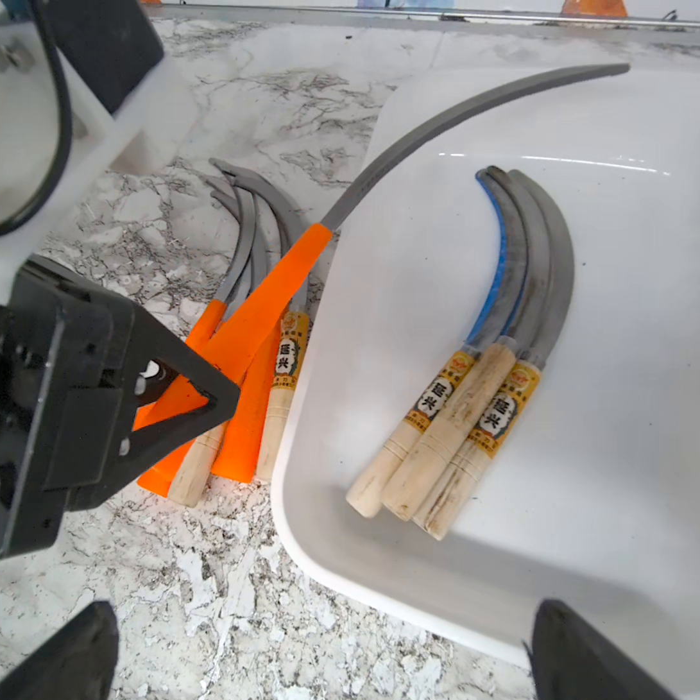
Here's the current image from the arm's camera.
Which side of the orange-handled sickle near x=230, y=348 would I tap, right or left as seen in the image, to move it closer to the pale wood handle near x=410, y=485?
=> Left.
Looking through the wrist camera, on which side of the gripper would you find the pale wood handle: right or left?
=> Right.
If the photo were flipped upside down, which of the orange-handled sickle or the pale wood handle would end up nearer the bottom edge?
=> The orange-handled sickle.
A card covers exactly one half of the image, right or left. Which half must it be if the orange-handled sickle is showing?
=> Right.
